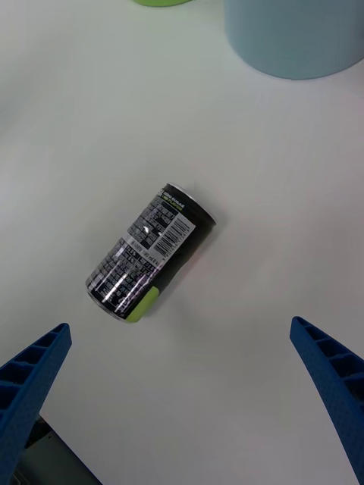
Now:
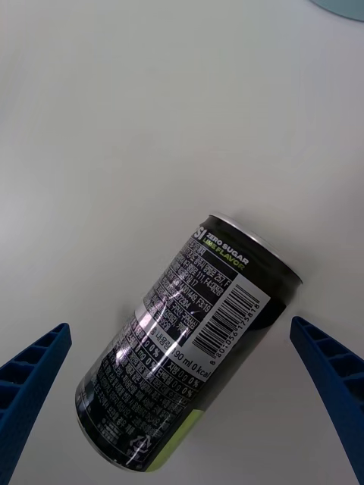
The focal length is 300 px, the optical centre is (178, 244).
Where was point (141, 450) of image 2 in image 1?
[124, 305]
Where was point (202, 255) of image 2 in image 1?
[160, 203]
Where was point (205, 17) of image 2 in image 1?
[173, 55]
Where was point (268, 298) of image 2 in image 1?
[194, 226]
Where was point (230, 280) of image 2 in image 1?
[174, 215]
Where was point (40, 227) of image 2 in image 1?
[53, 192]
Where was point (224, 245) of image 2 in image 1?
[172, 198]
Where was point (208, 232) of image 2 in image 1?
[165, 191]
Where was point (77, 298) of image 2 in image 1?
[80, 238]
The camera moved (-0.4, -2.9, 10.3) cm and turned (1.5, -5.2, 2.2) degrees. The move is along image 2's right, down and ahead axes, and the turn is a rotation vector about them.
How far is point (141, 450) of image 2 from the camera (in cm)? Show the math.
Same point in image 1: (124, 305)
Lens distortion: too large to triangulate
Depth by eye: about 11.4 cm
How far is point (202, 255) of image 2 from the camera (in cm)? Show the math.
Same point in image 1: (160, 203)
Lens distortion: small
Without the rotation = (160, 203) rotated by (-1.5, 5.2, -2.2) degrees = (186, 211)
Parallax in y = 211 - 255 = -44 px
Pixels from centre = 211 - 244 = -33 px
Depth = (focal length * move down - pixels from centre * move ahead) / parallax = (300 * (-2.9) - (-33) * 10.3) / (-44) = (-870 - (-339.9)) / (-44) = -530.1 / (-44) = 12.0 cm
